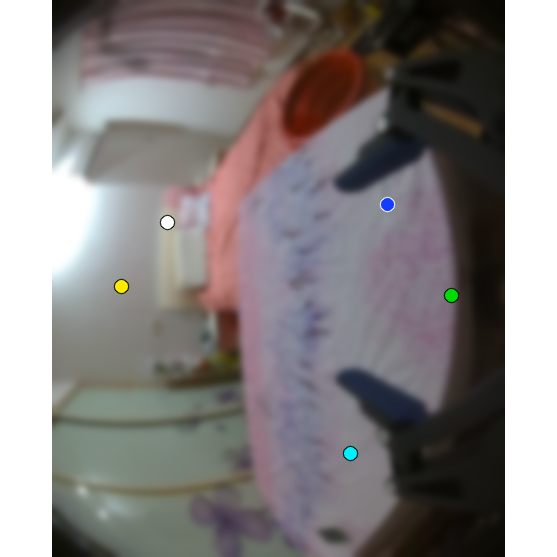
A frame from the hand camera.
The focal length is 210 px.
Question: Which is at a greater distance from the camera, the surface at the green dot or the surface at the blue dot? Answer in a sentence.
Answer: The more distant is the surface at the blue dot.

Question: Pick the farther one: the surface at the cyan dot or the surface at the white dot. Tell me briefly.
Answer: The surface at the white dot, by depth.

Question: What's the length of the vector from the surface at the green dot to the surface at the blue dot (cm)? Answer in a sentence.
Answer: That's roughly 13 centimetres.

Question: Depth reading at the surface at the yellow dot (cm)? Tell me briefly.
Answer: Maybe 193 centimetres.

